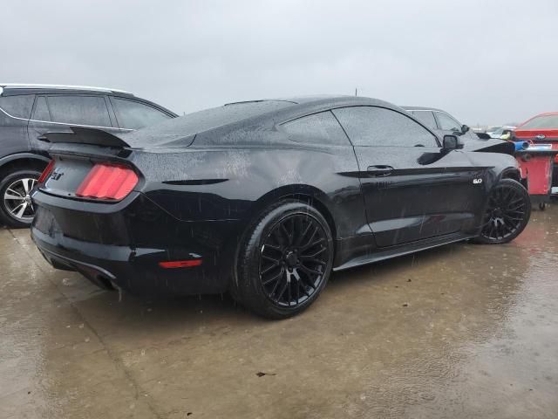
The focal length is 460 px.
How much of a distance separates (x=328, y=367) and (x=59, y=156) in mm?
2026

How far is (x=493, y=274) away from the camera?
3.62 meters

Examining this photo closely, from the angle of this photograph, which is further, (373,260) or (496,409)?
(373,260)

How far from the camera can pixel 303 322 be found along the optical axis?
2779mm

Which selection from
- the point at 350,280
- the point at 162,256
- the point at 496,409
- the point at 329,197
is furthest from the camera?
the point at 350,280

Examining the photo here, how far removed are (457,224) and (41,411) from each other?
326 centimetres

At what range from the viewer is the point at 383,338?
2.55m

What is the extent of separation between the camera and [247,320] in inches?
110

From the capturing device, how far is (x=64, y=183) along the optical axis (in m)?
2.68

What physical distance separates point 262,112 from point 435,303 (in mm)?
1696

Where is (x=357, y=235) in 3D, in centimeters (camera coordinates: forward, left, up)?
(312, -53, -17)

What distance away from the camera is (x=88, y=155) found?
2561mm

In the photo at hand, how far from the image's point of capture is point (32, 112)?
5.24m

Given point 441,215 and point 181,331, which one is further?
point 441,215

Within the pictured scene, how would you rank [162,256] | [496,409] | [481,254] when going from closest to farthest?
[496,409] → [162,256] → [481,254]

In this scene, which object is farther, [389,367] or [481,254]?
[481,254]

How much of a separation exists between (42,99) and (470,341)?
5161mm

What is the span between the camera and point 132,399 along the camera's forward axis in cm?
202

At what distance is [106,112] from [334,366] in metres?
4.62

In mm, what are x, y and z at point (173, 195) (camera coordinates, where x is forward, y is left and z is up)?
(2373, 548, 70)

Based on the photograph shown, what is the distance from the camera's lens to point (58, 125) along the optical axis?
5.38m

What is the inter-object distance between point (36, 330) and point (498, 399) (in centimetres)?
248

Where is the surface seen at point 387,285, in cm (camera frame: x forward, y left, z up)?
(339, -80, -56)
